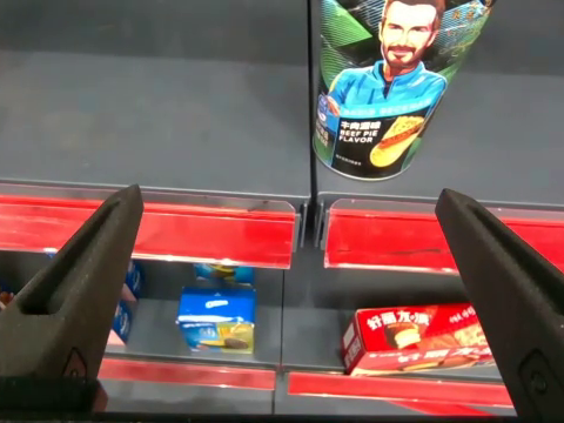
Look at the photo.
Which one is more distant from the lens: the point at 563,91 or the point at 65,295?
1) the point at 563,91 2) the point at 65,295
1) the point at 563,91
Which of the two, the point at 563,326 or the point at 511,194, is further from the camera?
1) the point at 511,194 2) the point at 563,326
1) the point at 511,194
In this picture, how far from the camera is the point at 556,232?
1) 0.233 m 2) 0.327 m
1) 0.233 m
At what distance from the camera does the point at 530,360 appear?
1) 0.084 m 2) 0.152 m
1) 0.084 m
